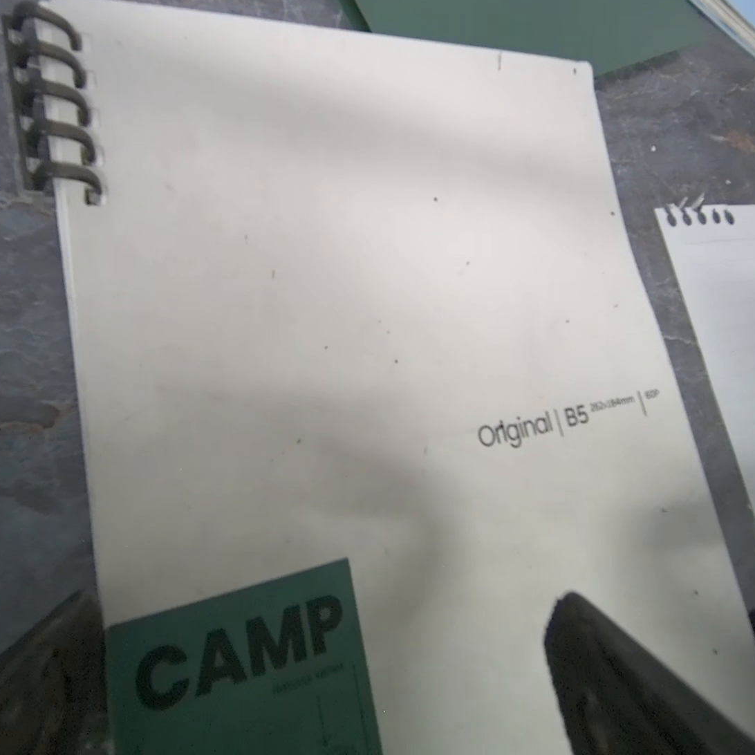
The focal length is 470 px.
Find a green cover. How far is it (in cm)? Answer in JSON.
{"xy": [238, 673], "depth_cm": 10.3}
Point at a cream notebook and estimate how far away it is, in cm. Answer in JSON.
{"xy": [376, 376], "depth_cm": 13.2}
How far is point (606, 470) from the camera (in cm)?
15.1
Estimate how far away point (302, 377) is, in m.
0.125
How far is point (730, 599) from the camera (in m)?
0.158
